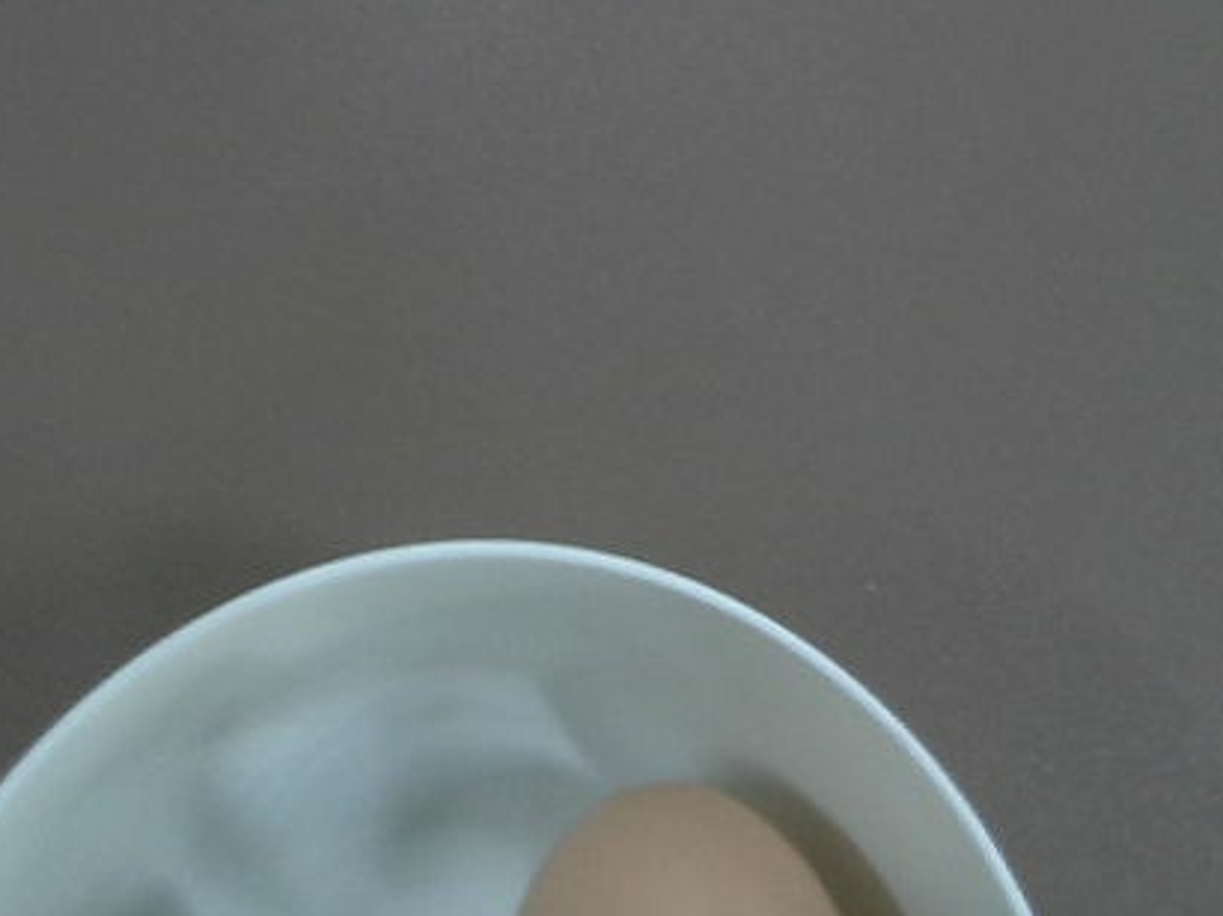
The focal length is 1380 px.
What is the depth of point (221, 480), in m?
0.190
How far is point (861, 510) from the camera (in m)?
0.200
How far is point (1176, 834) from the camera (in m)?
0.192
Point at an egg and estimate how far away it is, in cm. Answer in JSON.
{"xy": [671, 887], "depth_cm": 15.3}
